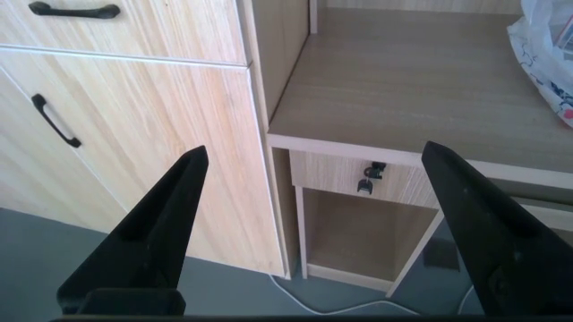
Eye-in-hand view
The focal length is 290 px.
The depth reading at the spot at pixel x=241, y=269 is 99.6 centimetres.
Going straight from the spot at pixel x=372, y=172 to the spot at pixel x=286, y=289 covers 65.5 centimetres.
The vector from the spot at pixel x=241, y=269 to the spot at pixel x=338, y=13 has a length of 82.0 centimetres.
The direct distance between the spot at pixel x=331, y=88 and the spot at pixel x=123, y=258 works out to 46.4 centimetres.
